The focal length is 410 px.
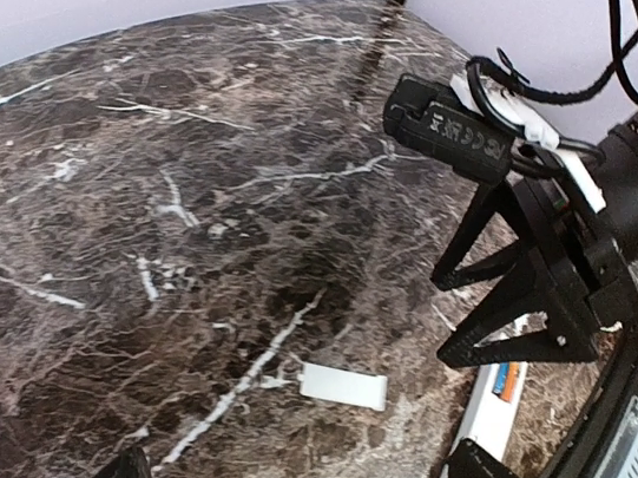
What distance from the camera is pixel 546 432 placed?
0.958ft

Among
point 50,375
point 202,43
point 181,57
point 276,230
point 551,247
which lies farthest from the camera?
point 202,43

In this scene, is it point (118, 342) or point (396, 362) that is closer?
point (118, 342)

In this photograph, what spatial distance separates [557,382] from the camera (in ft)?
1.061

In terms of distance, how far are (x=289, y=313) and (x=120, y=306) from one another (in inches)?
4.95

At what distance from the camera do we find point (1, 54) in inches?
15.15

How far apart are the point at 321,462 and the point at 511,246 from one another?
7.28 inches

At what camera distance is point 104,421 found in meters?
0.218

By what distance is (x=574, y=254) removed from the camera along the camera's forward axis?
14.4 cm

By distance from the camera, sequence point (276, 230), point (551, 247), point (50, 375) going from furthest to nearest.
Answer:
point (276, 230) > point (50, 375) > point (551, 247)

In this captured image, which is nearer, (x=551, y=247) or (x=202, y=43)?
(x=551, y=247)

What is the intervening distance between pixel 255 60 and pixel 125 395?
0.416m

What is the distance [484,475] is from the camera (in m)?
0.073

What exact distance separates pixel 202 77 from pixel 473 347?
408mm

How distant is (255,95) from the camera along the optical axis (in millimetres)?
437

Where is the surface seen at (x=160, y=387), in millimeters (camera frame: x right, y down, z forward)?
(-104, 99, 242)

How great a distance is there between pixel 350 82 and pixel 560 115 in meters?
0.449

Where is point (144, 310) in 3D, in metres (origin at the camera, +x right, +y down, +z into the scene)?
(-0.125, 0.051, 0.269)

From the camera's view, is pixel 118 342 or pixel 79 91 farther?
pixel 79 91

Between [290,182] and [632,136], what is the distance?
0.287 metres

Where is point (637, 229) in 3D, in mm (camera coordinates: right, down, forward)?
(137, -5, 137)

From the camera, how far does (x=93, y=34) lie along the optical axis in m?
0.466

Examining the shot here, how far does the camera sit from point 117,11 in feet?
1.527
